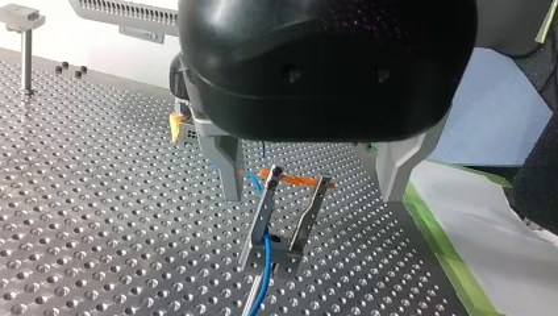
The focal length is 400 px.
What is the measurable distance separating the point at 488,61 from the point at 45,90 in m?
1.142

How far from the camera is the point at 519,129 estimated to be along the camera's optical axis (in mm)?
984

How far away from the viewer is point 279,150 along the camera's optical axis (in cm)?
63.4

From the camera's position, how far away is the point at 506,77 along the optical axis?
1142mm

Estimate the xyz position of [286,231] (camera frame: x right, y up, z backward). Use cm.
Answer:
(0.3, -6.7, -44.3)

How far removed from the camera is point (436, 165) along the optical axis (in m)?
0.820

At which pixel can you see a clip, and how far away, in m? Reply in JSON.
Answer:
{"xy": [283, 220], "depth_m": 0.461}

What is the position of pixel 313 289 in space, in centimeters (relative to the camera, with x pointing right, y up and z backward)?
(2.8, -11.1, -37.5)

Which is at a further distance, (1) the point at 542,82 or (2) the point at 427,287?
(1) the point at 542,82

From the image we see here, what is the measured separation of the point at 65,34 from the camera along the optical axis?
71.8cm

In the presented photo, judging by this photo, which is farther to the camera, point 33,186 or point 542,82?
point 542,82

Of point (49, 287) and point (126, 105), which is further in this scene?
point (126, 105)

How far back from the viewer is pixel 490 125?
0.970 m

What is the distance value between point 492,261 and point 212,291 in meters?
0.393

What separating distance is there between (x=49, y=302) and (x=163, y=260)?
92mm

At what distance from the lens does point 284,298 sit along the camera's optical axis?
353 mm

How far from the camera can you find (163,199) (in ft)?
1.404

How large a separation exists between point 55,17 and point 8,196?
1.533ft
